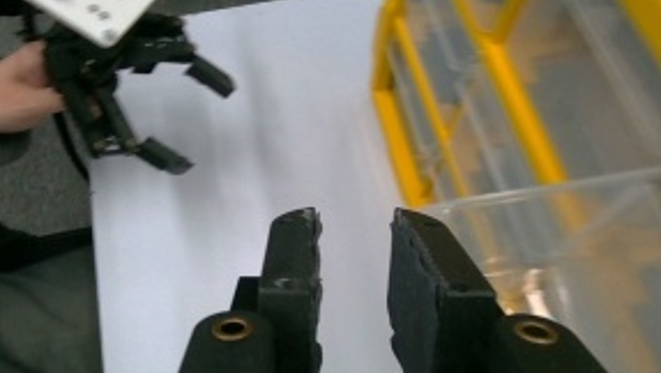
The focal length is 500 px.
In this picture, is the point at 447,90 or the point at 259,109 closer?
the point at 447,90

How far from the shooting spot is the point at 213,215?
463 mm

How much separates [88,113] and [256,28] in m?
0.27

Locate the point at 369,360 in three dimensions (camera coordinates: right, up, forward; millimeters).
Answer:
(32, -143, 406)

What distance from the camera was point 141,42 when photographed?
0.38 m

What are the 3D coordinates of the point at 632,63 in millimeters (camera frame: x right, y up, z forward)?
(107, 44, 186)

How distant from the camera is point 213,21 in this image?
574mm

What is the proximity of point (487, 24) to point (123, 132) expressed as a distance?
25.0cm

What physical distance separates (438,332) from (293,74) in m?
0.49

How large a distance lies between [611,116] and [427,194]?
0.785ft

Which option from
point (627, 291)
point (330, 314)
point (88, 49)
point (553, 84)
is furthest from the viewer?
point (330, 314)

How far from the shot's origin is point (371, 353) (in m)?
0.41

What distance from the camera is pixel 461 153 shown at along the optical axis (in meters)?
0.35

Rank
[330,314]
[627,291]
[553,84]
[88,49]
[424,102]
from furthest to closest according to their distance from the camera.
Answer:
1. [330,314]
2. [424,102]
3. [88,49]
4. [553,84]
5. [627,291]

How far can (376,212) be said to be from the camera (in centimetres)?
46.9

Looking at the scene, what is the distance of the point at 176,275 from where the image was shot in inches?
17.12

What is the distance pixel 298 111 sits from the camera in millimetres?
520

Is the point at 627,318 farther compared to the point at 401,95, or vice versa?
the point at 401,95

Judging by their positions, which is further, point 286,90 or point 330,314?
point 286,90

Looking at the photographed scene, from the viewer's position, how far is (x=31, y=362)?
478 millimetres

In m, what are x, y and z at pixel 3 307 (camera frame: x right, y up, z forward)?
(-0.340, -0.125, 0.491)

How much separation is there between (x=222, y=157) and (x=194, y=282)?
128 millimetres

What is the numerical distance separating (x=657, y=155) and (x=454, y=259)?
0.13 meters
